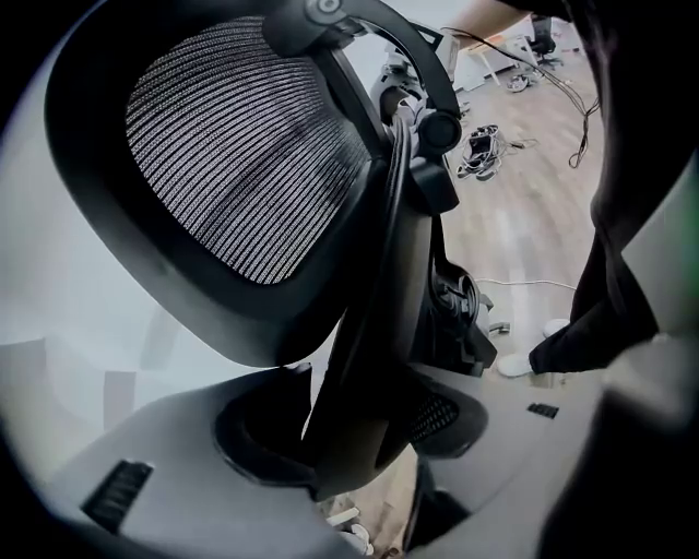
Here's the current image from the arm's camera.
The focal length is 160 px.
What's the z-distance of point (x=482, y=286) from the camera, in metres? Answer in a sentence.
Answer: Point (x=482, y=286) appears at a camera distance of 0.862 m.
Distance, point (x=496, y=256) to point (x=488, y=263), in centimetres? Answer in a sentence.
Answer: The actual distance between point (x=496, y=256) and point (x=488, y=263) is close to 7.3 cm.
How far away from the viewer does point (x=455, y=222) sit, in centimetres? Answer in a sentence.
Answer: Point (x=455, y=222) sits 119.3 cm from the camera.
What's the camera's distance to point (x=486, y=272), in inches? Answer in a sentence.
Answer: The camera sees point (x=486, y=272) at a depth of 34.3 in.
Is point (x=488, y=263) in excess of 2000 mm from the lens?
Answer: No
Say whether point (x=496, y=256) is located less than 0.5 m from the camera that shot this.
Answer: No
